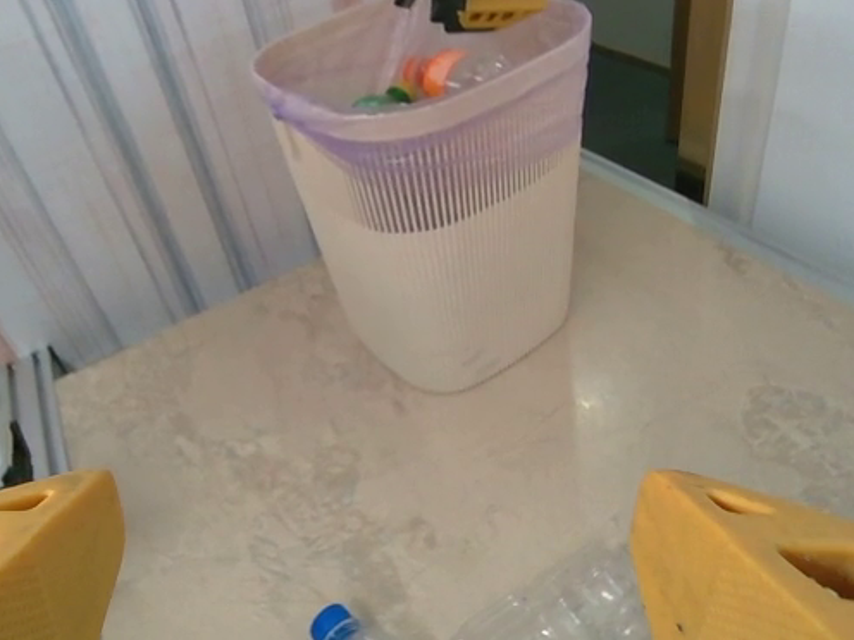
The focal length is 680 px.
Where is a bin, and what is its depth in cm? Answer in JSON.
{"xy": [438, 202], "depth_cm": 49.6}
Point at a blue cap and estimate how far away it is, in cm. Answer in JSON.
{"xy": [334, 623], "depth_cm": 45.3}
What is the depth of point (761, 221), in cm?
81.9
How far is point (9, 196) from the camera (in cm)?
72.2
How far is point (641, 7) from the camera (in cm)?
263.6
